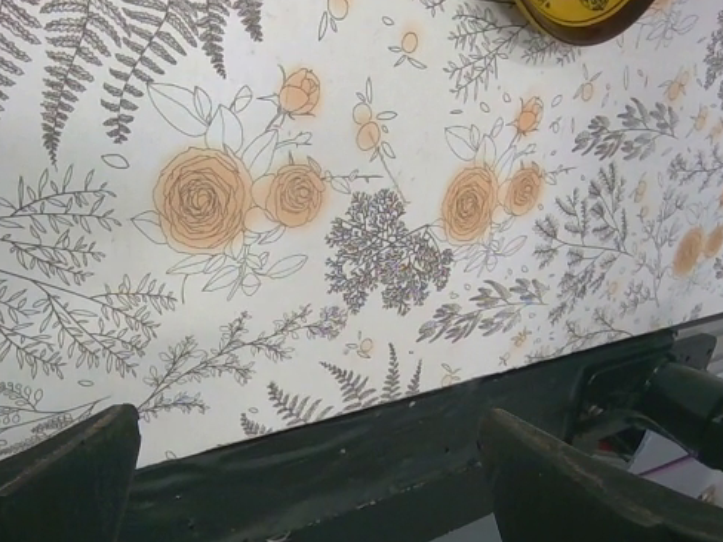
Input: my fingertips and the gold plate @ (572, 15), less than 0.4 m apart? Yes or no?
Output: yes
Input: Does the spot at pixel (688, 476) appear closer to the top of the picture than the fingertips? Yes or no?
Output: no
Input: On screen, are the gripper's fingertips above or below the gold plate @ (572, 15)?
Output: below
